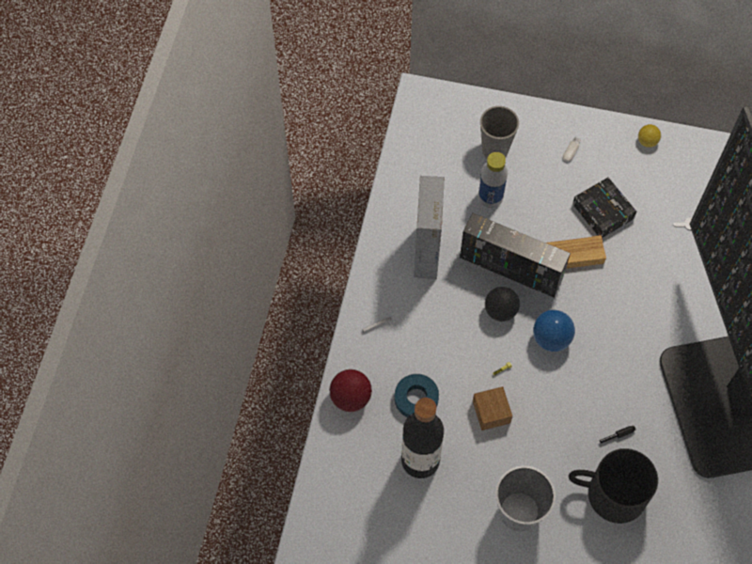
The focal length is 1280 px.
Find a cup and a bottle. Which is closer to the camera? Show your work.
Cup: at (498, 130), depth ≈ 219.7 cm
Bottle: at (422, 440), depth ≈ 181.7 cm
Comparison: 181.7 < 219.7
Closer: bottle
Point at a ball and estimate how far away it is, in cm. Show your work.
Position in the image: (351, 390)
Edge pixels: (335, 375), (365, 405)
Span in the image = √((365 - 335)² + (405 - 375)²) = 42 px
Actual span ≈ 6.3 cm
Depth = focal length × actual span / span in the image = 1280 × 6.3 / 42 = 192.0 cm
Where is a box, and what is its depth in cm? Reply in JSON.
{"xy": [429, 227], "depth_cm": 195.1}
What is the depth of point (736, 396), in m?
1.975
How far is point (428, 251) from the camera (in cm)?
201.7
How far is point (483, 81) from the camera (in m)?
2.485
